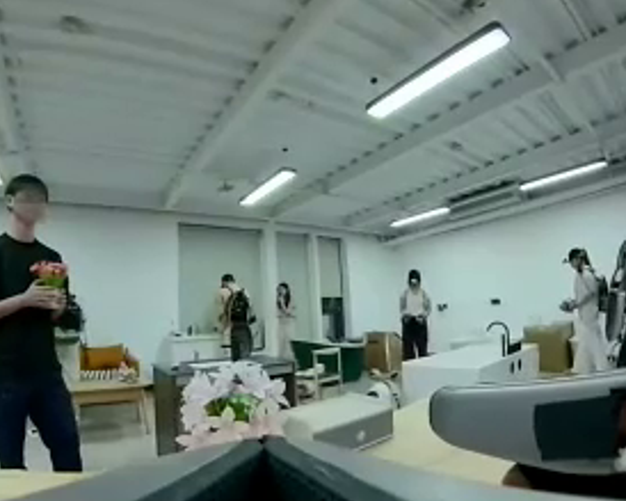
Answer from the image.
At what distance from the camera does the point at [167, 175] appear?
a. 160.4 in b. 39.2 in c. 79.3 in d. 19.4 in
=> a
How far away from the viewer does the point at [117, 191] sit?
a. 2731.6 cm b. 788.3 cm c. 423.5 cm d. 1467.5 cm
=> c
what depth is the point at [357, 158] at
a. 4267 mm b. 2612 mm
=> a
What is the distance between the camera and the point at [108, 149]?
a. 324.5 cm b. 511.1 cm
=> a
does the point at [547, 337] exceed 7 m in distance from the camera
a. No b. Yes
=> a
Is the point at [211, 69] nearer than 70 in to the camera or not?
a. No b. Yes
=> a
